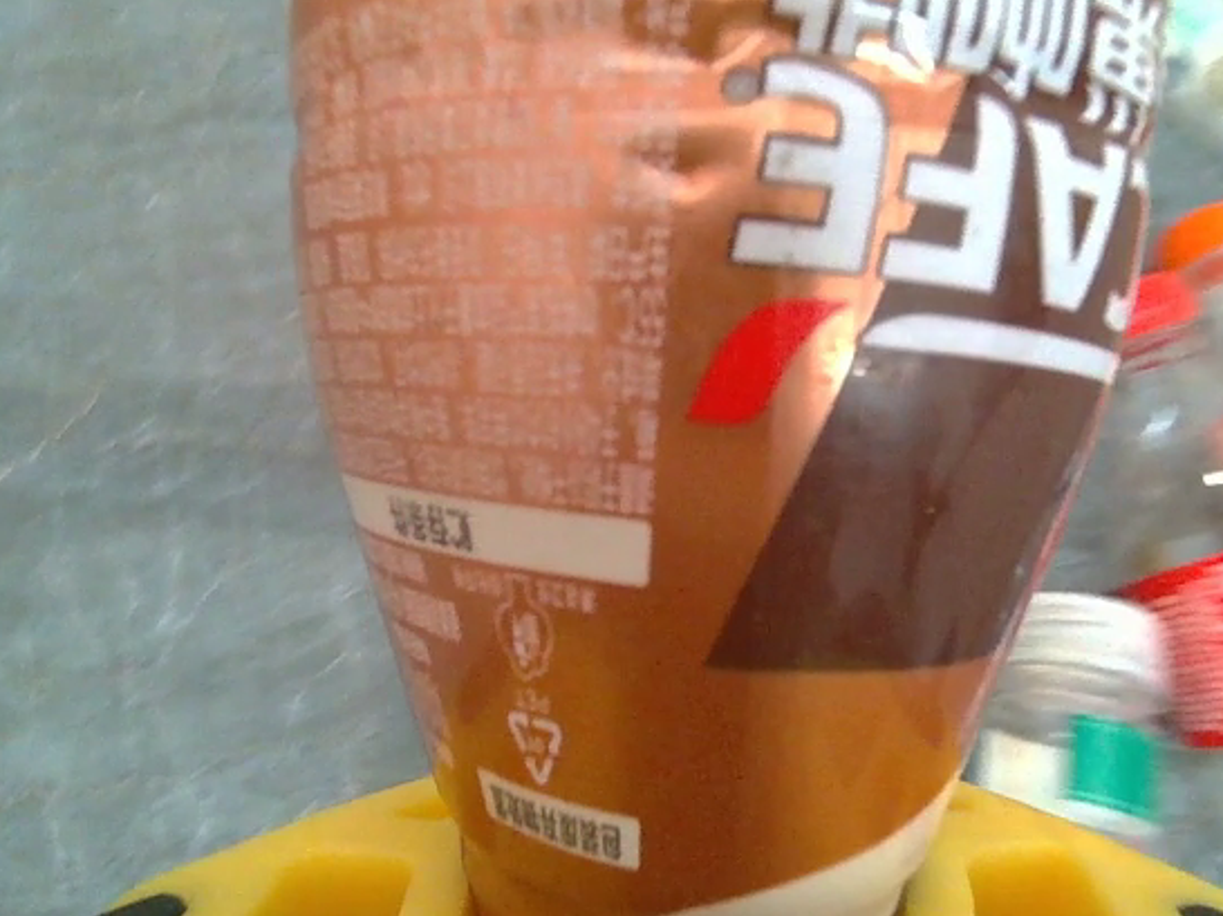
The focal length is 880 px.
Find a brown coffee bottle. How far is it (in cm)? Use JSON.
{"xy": [695, 433], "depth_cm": 4.8}
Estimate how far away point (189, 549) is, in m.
0.20
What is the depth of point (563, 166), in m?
0.05
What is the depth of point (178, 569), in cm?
19.6
